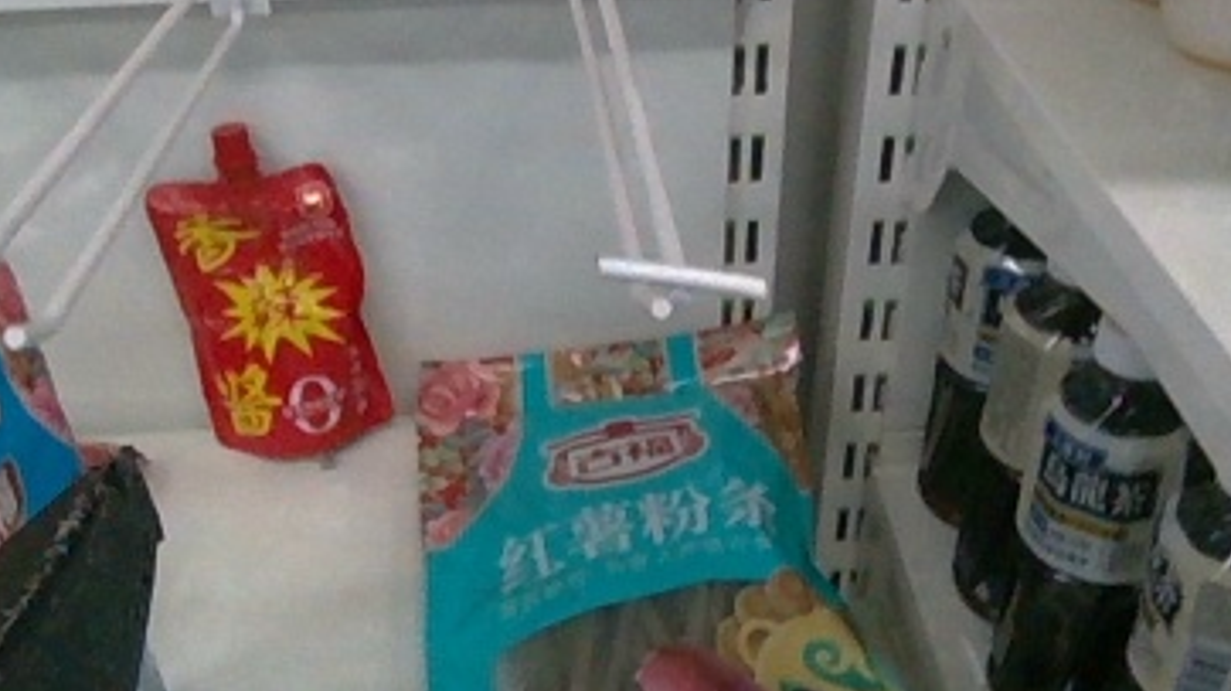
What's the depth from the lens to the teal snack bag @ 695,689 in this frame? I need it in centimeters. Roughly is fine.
50 centimeters
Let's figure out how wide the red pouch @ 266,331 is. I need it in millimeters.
91 millimeters
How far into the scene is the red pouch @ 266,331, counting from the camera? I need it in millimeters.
673 millimeters
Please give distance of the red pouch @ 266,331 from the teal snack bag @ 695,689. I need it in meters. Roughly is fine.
0.28 meters
